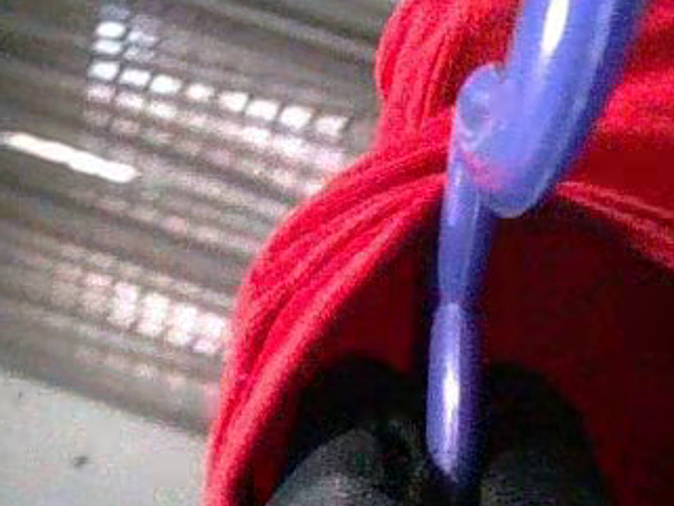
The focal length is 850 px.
(1) If I'm looking through this camera, how far away is the point at column 322, row 435 (m)?
Solution: Roughly 0.075 m from the viewpoint.
(2) Give me the depth of the point at column 475, row 290. Report lengths in m.
Solution: Close to 0.082 m.
(3) Find the distance between the point at column 618, row 200 and the camera. Report lengths in m.
Solution: 0.087 m from the camera.
